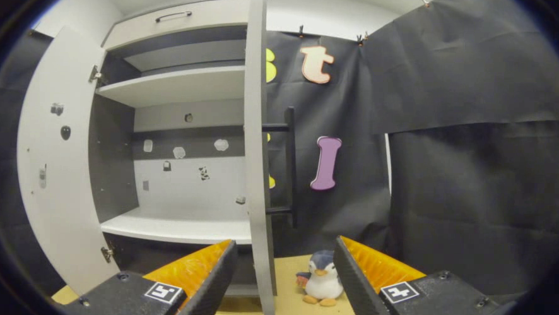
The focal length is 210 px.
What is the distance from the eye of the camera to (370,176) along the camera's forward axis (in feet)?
3.341

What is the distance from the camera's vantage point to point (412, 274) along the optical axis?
0.074 m

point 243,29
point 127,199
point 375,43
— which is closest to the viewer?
point 243,29

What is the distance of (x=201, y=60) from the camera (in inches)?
24.88

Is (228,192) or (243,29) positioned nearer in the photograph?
(243,29)

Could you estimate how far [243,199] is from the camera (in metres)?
0.692

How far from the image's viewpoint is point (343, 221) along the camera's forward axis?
1.030 metres

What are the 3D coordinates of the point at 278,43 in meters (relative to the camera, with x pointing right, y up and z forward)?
(-0.007, 0.722, 0.961)

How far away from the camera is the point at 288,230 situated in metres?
1.004

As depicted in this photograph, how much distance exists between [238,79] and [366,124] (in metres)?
0.789

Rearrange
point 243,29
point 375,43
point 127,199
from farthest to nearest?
point 375,43 > point 127,199 > point 243,29

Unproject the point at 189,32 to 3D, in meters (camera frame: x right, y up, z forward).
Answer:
(-0.254, 0.401, 0.422)

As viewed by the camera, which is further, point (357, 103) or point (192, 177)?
point (357, 103)

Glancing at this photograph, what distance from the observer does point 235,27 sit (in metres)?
0.435

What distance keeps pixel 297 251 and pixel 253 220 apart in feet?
3.259

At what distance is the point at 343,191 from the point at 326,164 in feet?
0.644

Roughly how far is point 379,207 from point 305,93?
82.5cm

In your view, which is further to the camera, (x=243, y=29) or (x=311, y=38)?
(x=311, y=38)

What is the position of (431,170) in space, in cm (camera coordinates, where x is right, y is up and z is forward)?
(63.6, -5.6, 66.9)

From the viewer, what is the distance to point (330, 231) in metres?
1.029

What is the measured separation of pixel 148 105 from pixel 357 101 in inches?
39.48

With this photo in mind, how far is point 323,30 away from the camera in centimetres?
104.9

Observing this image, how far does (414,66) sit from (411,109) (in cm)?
23.2
